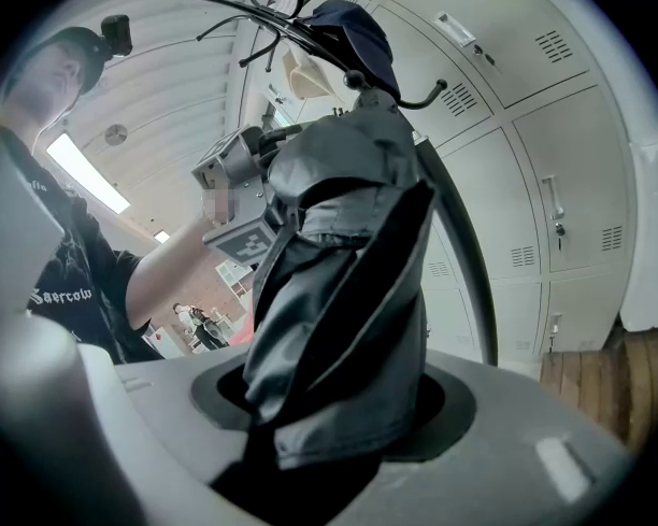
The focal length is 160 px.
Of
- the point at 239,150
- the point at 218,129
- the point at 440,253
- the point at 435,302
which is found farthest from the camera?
the point at 218,129

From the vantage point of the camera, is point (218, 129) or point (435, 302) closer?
point (435, 302)

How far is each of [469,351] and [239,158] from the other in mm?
1077

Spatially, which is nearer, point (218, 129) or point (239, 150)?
point (239, 150)

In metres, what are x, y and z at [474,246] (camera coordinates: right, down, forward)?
(0.249, -0.028, 0.222)

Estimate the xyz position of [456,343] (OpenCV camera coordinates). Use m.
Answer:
(0.653, 0.416, 0.656)

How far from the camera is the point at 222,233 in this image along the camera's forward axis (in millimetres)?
110

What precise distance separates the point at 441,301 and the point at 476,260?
0.47 m

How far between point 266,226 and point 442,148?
1.555ft

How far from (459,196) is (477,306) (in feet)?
0.76

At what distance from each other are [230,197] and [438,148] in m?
0.48

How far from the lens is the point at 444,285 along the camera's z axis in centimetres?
55.2

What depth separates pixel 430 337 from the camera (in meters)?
0.78

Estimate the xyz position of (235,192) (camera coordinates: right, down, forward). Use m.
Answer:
(-0.082, -0.062, 0.125)

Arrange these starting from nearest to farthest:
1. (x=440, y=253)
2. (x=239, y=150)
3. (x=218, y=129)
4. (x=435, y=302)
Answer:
(x=239, y=150), (x=440, y=253), (x=435, y=302), (x=218, y=129)

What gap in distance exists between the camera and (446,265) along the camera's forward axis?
0.50 metres

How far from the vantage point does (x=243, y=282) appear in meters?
3.81

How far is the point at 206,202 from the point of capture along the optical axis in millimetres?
138

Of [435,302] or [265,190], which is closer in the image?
[265,190]

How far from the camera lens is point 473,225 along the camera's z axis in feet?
1.20

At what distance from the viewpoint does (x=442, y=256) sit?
0.50 m

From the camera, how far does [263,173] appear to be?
0.13 metres

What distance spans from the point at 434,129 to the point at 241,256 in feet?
1.66
